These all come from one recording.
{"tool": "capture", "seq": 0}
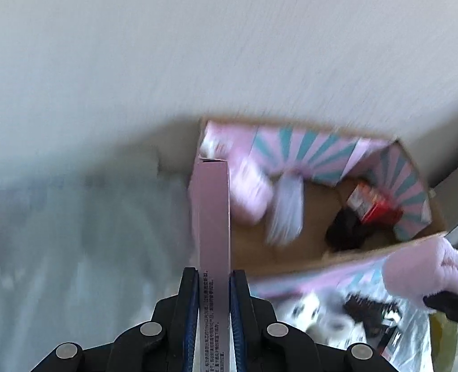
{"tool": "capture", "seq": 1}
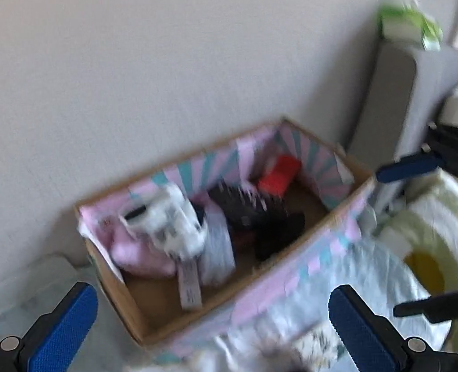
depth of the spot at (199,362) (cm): 25.9
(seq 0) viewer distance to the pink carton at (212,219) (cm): 11.1
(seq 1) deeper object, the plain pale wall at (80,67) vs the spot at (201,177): spot at (201,177)
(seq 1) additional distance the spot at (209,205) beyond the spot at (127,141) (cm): 5.1
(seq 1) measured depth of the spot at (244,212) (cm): 32.2
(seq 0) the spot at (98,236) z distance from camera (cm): 29.4
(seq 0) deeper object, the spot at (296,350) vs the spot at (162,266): spot at (162,266)
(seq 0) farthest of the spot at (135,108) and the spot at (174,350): spot at (135,108)
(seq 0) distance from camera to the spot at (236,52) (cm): 26.9
